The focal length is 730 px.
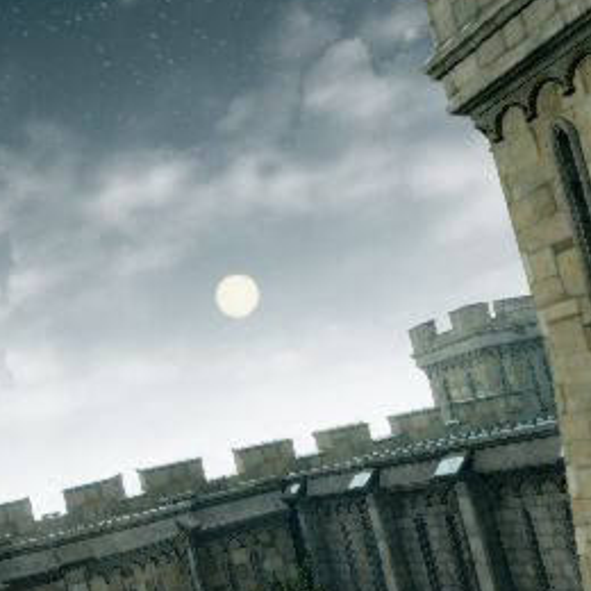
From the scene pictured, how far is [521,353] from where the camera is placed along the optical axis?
3769 cm

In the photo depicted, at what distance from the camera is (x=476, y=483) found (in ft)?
56.0

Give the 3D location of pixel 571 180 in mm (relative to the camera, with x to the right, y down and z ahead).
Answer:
(3241, -1251, 10459)

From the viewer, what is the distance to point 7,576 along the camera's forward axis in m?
15.3

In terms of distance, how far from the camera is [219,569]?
2092 cm

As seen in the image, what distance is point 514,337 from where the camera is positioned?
1473 inches

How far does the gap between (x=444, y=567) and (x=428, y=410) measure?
1384cm

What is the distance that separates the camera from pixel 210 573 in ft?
68.0

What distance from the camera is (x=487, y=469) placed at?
16822 mm

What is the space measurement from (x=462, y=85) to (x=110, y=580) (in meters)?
12.8

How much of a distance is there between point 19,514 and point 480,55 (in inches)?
822

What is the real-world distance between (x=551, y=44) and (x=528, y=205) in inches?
73.9

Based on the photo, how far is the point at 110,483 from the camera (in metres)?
24.2

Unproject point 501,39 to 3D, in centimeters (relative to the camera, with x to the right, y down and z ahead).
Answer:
(239, -305, 1082)

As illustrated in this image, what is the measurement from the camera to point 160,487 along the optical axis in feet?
80.1

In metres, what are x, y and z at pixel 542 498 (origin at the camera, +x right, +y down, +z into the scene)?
(4.97, 4.39, 16.08)
